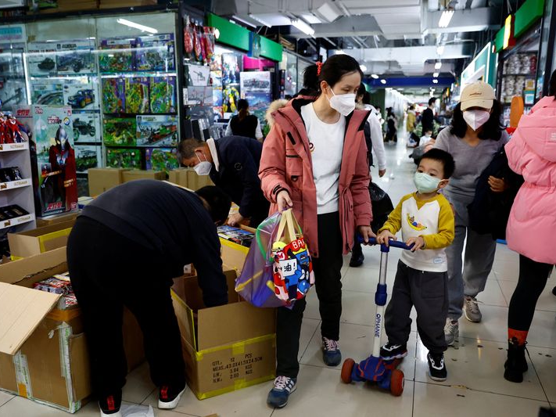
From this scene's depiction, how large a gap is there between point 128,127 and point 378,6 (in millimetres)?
5693

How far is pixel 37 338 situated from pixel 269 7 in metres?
8.14

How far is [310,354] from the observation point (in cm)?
277

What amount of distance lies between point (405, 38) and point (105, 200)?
53.8 ft

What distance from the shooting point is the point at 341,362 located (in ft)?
8.82

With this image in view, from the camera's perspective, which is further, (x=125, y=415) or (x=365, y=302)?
(x=365, y=302)

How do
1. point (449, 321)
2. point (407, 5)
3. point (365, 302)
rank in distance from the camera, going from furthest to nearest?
point (407, 5) > point (365, 302) > point (449, 321)

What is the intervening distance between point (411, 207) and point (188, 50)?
4.33 m

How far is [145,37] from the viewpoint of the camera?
5940mm

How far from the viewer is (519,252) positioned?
2.41m

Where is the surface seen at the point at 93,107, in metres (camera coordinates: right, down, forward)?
(-2.49, -1.36, 6.34)

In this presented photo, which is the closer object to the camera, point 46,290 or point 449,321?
point 46,290

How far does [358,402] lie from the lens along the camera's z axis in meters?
2.32

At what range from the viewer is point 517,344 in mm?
2515

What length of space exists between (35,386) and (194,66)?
15.0 ft

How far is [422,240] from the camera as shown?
2.20 m

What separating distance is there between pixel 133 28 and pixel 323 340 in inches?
193

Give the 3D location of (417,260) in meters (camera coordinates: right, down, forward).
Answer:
(0.71, 0.26, 2.42)

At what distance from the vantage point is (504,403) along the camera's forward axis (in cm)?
233

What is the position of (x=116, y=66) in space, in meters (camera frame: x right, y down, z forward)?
(-2.11, -1.84, 6.12)

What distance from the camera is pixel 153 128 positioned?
6.15 metres

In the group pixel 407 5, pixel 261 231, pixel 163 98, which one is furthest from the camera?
pixel 407 5

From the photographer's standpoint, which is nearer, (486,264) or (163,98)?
(486,264)
